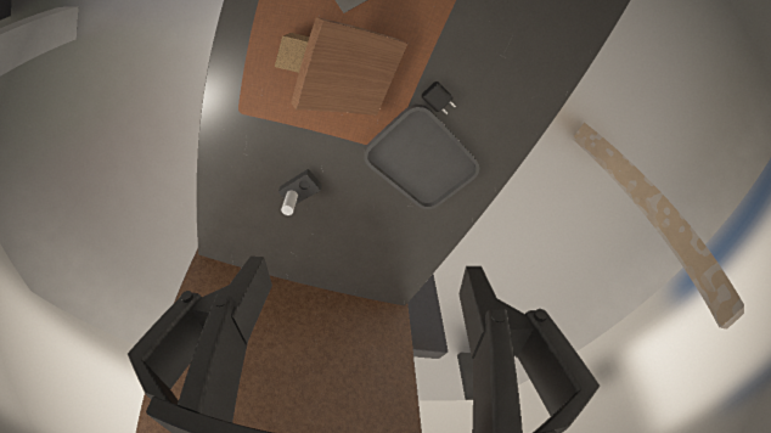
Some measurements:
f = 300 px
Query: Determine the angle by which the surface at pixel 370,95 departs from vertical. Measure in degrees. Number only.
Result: 59
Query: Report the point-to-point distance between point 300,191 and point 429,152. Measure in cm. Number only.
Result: 26.9
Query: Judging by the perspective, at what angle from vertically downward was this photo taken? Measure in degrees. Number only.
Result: 41
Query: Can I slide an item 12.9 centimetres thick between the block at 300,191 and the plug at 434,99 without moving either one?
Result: Yes.
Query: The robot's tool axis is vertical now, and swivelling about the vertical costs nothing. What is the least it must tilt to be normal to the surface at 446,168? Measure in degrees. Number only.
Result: 0
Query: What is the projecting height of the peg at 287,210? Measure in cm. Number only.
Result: 5.0
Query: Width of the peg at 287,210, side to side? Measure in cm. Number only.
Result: 2.3
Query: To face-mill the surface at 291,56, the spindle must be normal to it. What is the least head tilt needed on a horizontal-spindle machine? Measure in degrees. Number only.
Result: 90
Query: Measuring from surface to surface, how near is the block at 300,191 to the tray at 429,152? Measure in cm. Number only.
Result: 10.9
